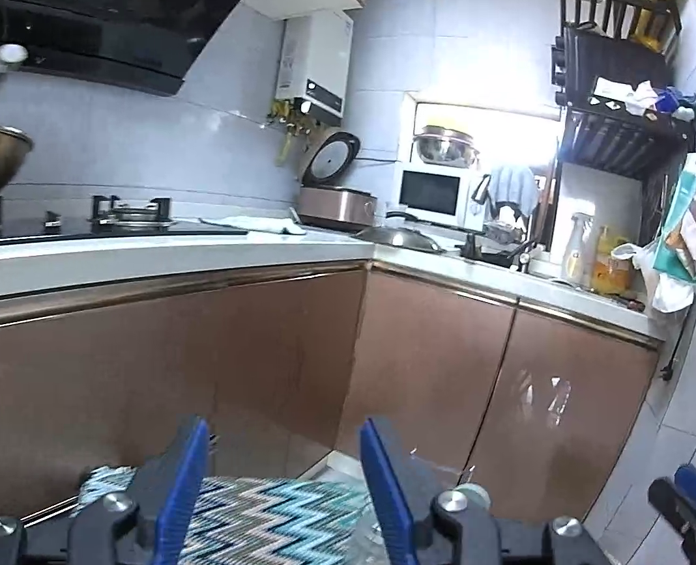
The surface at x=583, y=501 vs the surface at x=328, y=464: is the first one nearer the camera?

yep

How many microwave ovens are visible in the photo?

There is one microwave oven visible.

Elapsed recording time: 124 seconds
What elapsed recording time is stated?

The stated elapsed recording time is 124 seconds.

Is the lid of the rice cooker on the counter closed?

No, the lid of the rice cooker is open.

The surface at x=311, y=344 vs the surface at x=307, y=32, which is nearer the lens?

It's the surface at x=311, y=344.

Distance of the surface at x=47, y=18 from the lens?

53.7 centimeters or so.

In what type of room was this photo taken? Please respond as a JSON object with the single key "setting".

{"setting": "kitchen"}

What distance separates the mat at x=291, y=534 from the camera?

Approximately 45.1 centimeters.

